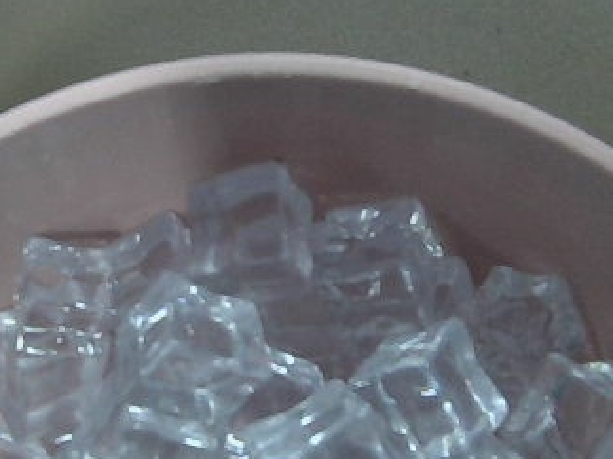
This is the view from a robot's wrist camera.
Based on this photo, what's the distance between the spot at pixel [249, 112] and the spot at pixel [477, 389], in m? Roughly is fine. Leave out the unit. 0.08
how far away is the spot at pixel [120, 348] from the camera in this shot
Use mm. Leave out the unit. 181
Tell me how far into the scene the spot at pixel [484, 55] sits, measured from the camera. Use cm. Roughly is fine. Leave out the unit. 24
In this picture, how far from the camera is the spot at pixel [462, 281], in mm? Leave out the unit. 186
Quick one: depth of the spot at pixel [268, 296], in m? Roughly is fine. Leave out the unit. 0.18
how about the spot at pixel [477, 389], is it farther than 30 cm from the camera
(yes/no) no
